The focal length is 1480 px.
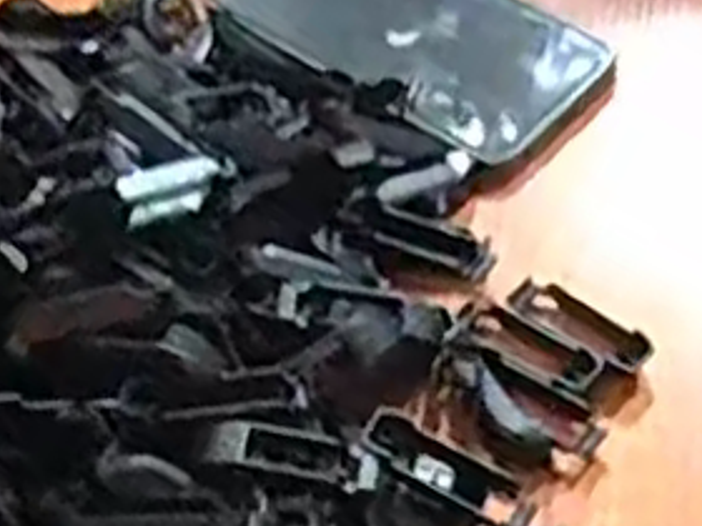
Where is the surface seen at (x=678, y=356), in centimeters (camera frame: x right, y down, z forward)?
(11.0, 3.1, 48.9)

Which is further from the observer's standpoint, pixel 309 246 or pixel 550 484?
pixel 309 246

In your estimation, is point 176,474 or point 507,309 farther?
point 507,309

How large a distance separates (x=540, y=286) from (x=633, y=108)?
0.094 meters

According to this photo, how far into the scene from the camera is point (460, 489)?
460 millimetres

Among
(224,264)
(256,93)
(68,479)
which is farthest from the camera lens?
(256,93)

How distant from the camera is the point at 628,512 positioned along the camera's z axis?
0.455 meters

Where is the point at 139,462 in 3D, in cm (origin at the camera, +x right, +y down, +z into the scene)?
(-6.2, 5.8, 43.5)

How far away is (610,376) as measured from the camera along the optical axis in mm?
479

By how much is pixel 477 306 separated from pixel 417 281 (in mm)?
23

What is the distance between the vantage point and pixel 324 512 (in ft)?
1.425

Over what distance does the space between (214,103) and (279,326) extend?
9.7 cm

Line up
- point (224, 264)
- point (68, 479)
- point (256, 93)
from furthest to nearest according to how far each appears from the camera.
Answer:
point (256, 93) > point (224, 264) > point (68, 479)

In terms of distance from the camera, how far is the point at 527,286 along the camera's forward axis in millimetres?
511

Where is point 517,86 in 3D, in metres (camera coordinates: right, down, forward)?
(0.063, -0.066, 0.563)

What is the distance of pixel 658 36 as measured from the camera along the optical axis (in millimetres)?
585

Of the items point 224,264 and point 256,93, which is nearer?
point 224,264

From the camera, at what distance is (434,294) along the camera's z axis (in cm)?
51.2

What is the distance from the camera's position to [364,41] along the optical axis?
587mm

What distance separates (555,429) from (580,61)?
6.39 inches

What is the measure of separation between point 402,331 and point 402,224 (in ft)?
0.213

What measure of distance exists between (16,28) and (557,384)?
0.861 feet

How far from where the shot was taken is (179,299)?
0.472m
